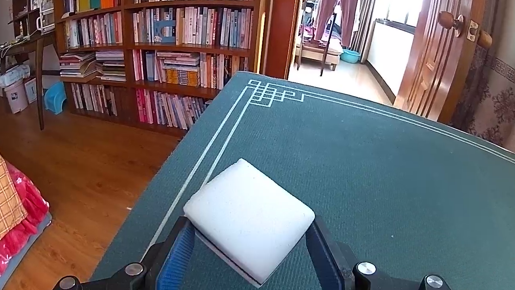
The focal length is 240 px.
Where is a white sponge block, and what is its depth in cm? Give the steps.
Pixel: (247, 217)
Edges: (206, 183), (289, 252)
Apparent size = sqrt((289 - 206)**2 + (252 - 183)**2) = 108 px
Real size ~ 5.2 cm
Distance from the camera = focal length * real size / apparent size = 240 * 5.2 / 108 = 11.6 cm
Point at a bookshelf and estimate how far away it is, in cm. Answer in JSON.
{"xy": [128, 112], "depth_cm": 153.8}
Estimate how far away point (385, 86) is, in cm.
274.8
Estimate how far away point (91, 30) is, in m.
1.25
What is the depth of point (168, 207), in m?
0.18
